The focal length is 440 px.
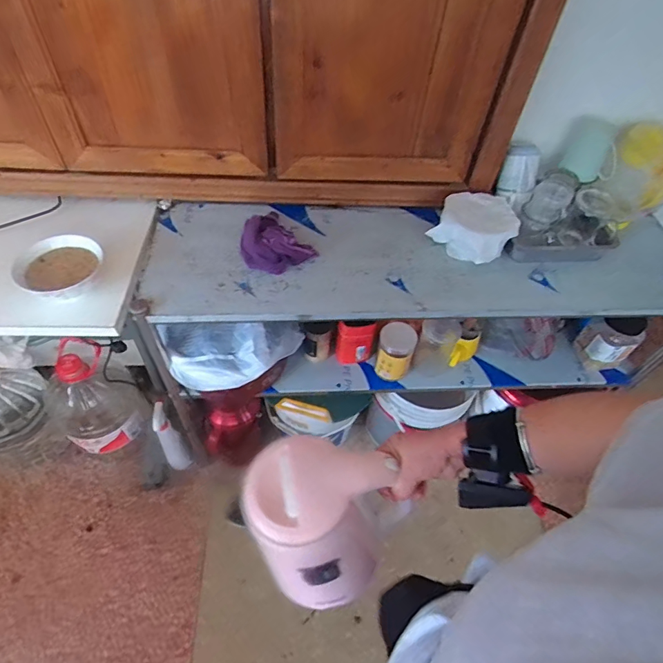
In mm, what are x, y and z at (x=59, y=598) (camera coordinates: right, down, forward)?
(-718, 703, 1168)

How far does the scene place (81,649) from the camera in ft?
3.626

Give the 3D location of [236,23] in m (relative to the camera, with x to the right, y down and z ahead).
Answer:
(-0.155, -0.501, 0.722)

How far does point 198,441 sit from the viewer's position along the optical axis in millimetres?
1288

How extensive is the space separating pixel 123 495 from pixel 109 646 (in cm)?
38.0

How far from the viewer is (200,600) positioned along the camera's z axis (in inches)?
46.76

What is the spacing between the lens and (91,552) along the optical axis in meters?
1.242

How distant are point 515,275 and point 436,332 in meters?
0.229

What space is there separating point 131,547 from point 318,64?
1299mm

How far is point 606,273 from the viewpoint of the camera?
942 mm

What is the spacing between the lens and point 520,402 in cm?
121.4

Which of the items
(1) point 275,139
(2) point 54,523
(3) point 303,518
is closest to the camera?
(3) point 303,518

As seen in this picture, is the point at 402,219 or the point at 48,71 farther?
the point at 402,219

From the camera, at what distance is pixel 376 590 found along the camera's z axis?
1212 millimetres

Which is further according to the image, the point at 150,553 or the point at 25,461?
the point at 25,461

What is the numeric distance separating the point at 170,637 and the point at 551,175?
143.9 centimetres

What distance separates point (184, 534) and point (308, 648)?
18.73 inches

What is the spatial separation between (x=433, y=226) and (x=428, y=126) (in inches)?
8.20

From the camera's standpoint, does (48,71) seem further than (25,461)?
No

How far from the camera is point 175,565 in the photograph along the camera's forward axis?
1230mm

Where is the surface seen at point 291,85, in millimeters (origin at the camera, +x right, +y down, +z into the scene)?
(-73, -443, 800)

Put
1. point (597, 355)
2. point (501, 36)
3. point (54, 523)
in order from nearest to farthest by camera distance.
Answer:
point (501, 36) → point (597, 355) → point (54, 523)

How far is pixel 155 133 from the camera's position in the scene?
2.856ft
